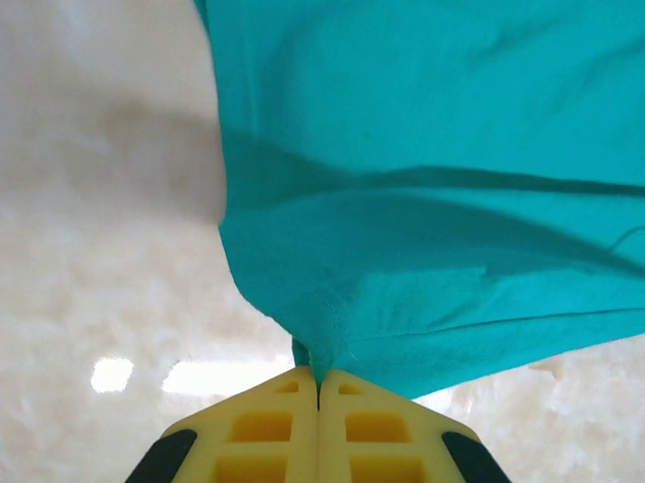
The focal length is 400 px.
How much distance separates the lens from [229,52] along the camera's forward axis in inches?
7.31

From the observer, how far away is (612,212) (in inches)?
9.39

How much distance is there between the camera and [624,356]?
0.855 ft

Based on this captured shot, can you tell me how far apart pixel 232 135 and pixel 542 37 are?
0.606 ft

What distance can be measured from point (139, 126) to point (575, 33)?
246 millimetres

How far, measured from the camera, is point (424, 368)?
0.221 meters

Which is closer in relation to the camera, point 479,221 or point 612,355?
point 479,221

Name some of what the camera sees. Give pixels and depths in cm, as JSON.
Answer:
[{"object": "inside-out t-shirt", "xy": [423, 201], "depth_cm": 21.6}]

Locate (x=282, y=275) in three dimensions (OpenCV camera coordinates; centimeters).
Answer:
(-1.6, 1.5, 19.8)

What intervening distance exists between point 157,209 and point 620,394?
0.312 metres

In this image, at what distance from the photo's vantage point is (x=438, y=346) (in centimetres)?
22.1

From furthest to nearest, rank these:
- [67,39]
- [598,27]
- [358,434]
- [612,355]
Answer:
[612,355] → [598,27] → [67,39] → [358,434]

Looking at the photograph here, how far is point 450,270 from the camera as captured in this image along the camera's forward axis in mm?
214

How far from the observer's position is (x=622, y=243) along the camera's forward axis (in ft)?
0.794

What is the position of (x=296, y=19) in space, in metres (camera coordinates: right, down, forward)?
(-0.009, -0.110, 0.193)

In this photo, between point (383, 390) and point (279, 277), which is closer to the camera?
point (383, 390)

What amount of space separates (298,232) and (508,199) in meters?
0.124

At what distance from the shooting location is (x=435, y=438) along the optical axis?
6.2 cm
